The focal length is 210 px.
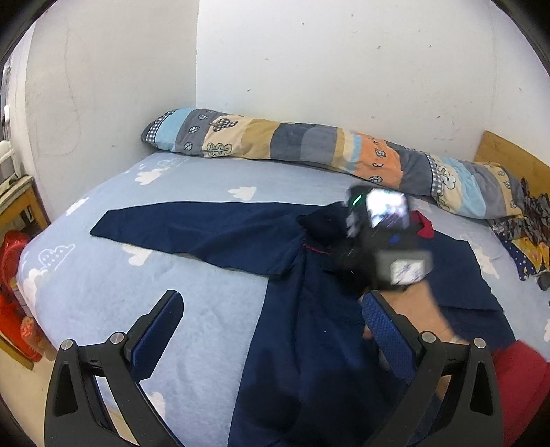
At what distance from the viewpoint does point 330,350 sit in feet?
0.756

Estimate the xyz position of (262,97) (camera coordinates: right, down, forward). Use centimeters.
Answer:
(-6.9, -77.8, 106.4)

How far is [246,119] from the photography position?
2.511 feet

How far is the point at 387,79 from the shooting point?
82.6 centimetres

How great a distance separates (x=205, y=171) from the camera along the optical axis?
66.7 centimetres

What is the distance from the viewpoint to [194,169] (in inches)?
27.16

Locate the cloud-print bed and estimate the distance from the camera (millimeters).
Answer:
(103, 282), 280 millimeters

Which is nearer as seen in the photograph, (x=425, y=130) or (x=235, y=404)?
(x=235, y=404)

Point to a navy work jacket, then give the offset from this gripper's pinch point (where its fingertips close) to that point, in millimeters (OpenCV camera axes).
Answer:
(309, 344), offset (45, 110, 108)

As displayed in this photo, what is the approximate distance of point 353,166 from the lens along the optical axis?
2.216 ft

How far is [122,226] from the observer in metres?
0.405

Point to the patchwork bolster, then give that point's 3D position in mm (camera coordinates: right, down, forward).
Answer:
[309,144], at (122, -293, 677)

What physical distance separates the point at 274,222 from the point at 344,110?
966 millimetres

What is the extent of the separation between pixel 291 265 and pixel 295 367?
0.166 meters

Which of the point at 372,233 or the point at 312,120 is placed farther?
the point at 312,120

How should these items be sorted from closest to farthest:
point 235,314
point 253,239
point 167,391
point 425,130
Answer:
point 167,391, point 235,314, point 253,239, point 425,130

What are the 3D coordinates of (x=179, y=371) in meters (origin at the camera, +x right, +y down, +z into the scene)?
(-0.115, 0.171, 0.197)

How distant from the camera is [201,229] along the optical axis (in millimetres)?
407

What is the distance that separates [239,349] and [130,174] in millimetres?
747

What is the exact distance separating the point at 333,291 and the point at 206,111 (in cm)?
89.0
